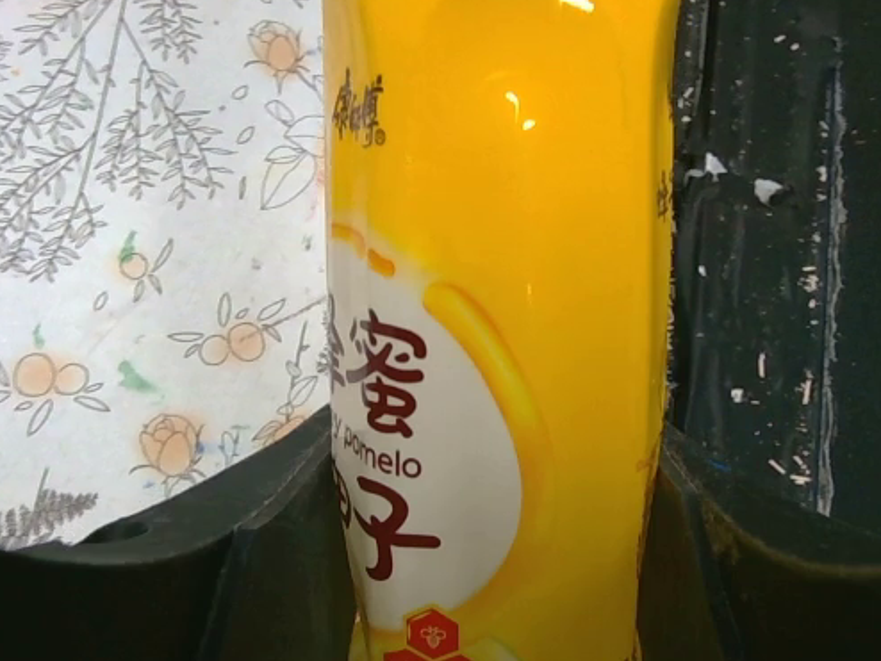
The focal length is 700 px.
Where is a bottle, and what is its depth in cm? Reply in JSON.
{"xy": [500, 22], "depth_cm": 7.1}
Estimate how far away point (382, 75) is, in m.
0.075
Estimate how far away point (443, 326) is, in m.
0.079
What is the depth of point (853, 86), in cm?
32.5
